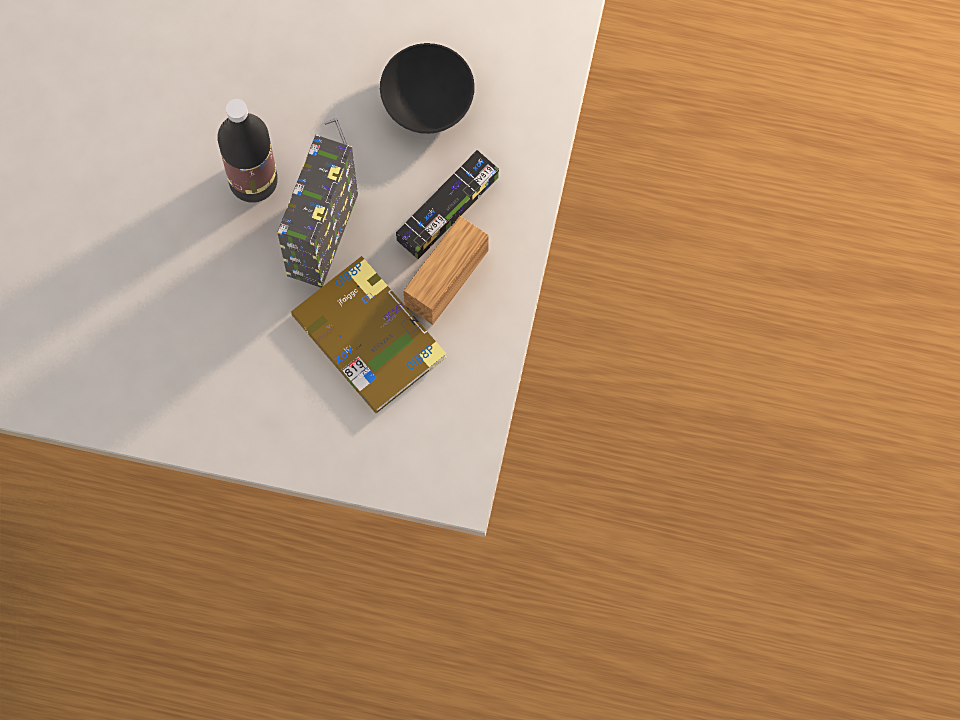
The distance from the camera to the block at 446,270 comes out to 13.2 feet.
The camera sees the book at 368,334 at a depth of 13.3 feet.
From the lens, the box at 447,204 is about 13.4 feet away.
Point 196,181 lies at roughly 13.6 feet from the camera.
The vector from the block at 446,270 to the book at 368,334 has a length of 0.5 feet.
